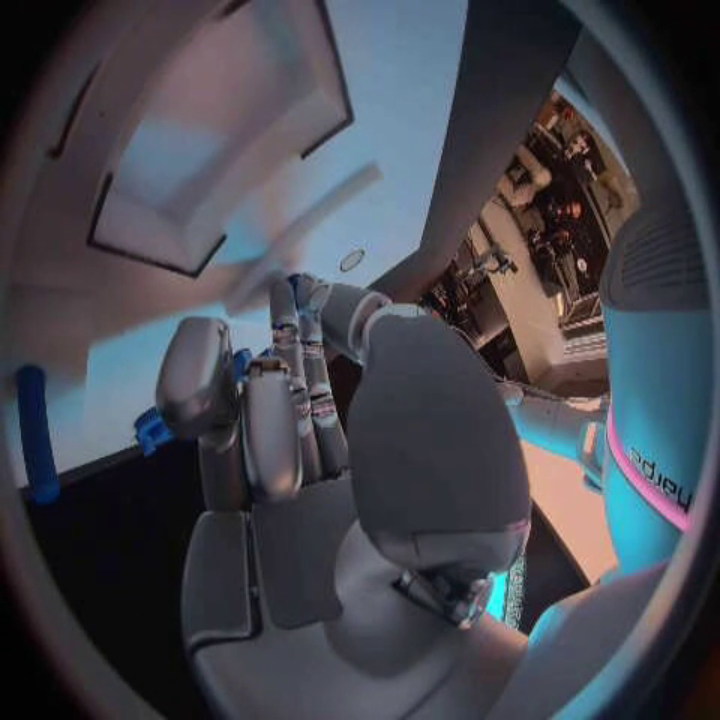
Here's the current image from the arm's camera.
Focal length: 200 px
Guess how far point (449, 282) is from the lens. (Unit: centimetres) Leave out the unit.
56.2

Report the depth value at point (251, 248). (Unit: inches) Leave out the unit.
3.3

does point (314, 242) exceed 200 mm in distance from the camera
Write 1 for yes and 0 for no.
0

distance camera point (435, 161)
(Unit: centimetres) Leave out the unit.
10.4

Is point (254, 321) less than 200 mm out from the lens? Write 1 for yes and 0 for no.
1

